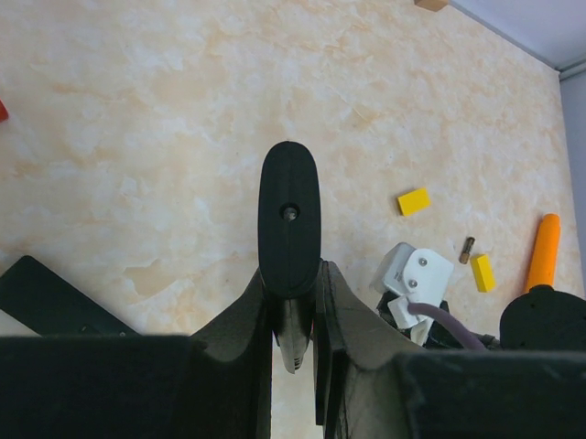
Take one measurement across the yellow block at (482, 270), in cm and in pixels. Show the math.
Actual size ≈ 5.1 cm
Endpoints: (478, 256), (488, 291)
Size in the image = sqrt((488 - 478)^2 + (291 - 256)^2) = 36 px
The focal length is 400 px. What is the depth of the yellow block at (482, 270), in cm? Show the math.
Depth = focal length * actual size / size in the image = 400 * 5.1 / 36 = 56.7 cm
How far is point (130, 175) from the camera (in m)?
0.336
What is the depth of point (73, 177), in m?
0.312
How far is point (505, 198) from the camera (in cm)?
63.9
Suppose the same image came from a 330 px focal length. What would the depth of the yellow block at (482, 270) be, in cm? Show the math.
Depth = focal length * actual size / size in the image = 330 * 5.1 / 36 = 46.7 cm
